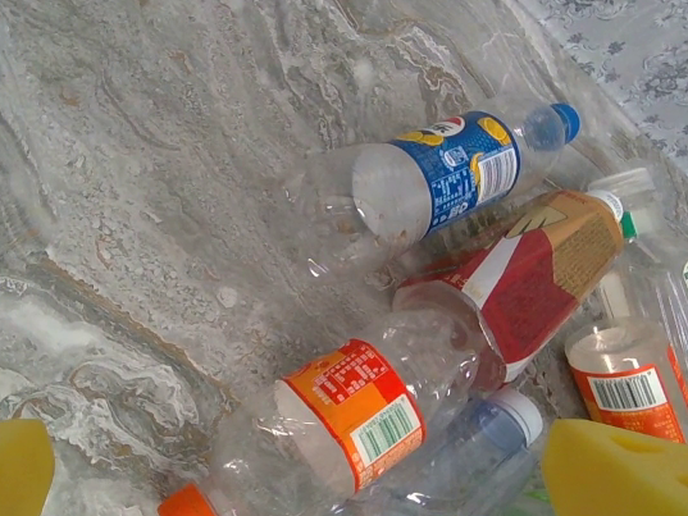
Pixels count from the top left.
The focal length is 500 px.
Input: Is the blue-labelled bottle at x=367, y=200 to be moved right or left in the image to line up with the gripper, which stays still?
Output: left
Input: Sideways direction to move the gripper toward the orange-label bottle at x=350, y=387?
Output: right
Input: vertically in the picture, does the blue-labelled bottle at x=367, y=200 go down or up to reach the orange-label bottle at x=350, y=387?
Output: down
